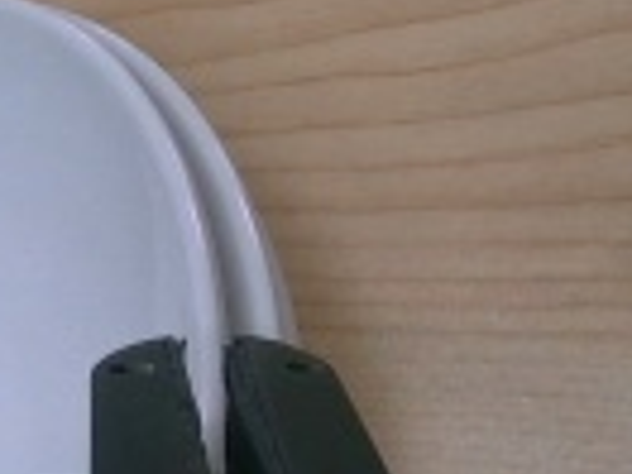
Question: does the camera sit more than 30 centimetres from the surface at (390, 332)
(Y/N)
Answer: N.

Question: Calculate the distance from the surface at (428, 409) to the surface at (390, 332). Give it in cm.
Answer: I'd say 1.3 centimetres.

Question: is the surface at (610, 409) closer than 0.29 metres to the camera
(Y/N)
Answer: Y.

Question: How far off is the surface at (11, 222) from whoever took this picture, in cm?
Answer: Roughly 16.2 centimetres.

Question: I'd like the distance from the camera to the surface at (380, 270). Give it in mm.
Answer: It's 151 millimetres away.

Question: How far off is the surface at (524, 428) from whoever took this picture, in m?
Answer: Maybe 0.131 metres.

